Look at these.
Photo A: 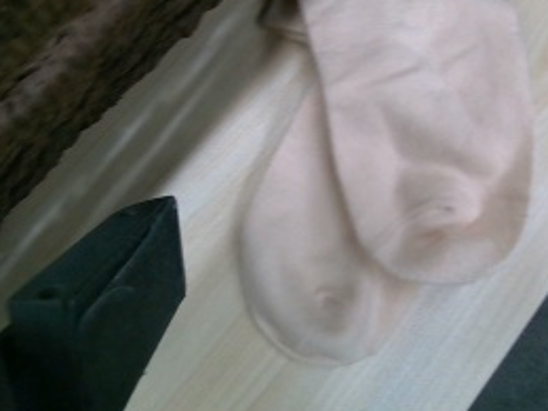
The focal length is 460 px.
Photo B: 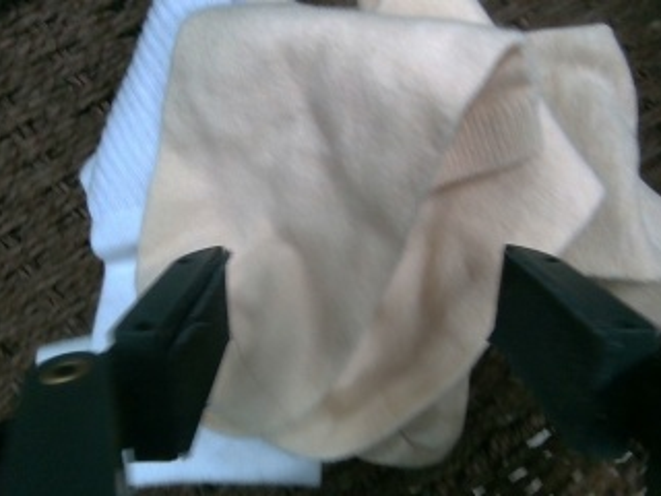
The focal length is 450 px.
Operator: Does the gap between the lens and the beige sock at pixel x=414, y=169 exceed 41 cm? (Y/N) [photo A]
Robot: N
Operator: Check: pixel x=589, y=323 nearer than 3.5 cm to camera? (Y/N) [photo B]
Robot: N
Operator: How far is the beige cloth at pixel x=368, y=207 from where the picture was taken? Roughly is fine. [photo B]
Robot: 12 cm
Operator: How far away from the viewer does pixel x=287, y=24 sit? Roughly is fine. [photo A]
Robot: 18 cm
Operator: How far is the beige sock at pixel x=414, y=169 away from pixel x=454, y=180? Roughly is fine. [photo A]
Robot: 2 cm
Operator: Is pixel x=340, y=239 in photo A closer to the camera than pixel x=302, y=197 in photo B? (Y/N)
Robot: N
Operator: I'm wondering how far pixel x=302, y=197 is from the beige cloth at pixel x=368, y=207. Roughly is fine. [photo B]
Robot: 2 cm
